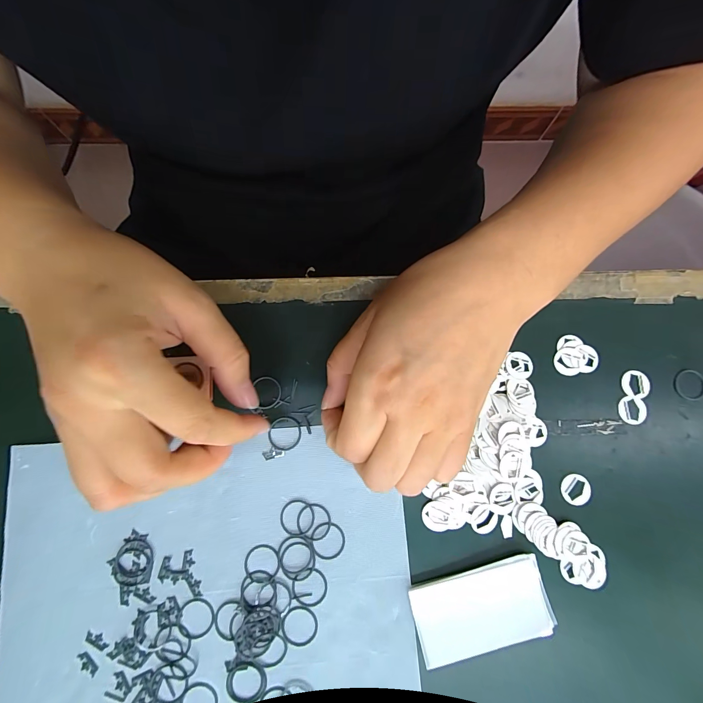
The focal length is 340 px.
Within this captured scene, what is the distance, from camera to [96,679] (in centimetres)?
18.7

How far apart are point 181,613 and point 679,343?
353mm

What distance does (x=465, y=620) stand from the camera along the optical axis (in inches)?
7.58

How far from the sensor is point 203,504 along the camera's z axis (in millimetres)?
204

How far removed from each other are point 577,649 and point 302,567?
28.5cm

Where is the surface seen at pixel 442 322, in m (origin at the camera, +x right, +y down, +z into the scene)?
(0.042, -0.013, 0.154)

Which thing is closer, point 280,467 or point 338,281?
point 280,467

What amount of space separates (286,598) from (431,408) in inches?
5.74

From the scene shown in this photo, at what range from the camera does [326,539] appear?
201 mm

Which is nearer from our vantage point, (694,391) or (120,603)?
(120,603)

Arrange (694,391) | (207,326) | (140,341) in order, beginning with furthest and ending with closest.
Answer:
(694,391), (207,326), (140,341)

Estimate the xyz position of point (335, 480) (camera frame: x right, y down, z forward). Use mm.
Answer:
(-10, 79, 206)

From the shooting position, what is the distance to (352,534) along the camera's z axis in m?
0.20

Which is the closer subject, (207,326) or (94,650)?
(207,326)

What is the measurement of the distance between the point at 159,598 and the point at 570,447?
0.26 m

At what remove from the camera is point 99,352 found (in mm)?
123

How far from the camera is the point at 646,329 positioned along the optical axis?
0.22m

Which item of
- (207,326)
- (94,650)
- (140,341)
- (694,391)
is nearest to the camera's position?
(140,341)

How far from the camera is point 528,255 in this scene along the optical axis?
0.16 metres

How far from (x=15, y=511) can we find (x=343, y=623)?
0.20 m

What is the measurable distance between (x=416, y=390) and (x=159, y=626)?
20.1 cm

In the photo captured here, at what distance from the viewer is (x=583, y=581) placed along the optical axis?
19.9 centimetres

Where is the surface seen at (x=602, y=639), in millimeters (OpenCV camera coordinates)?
(213, 244, 284)
